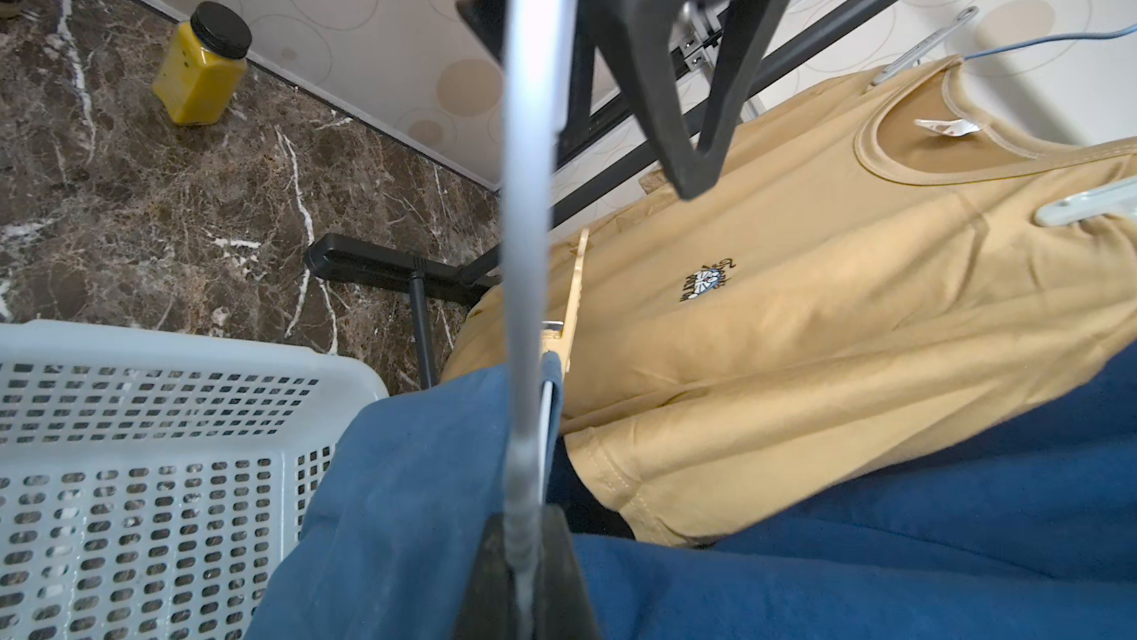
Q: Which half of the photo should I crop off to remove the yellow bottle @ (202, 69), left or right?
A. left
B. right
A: A.
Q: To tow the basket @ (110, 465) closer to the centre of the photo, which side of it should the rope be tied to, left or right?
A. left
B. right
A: B.
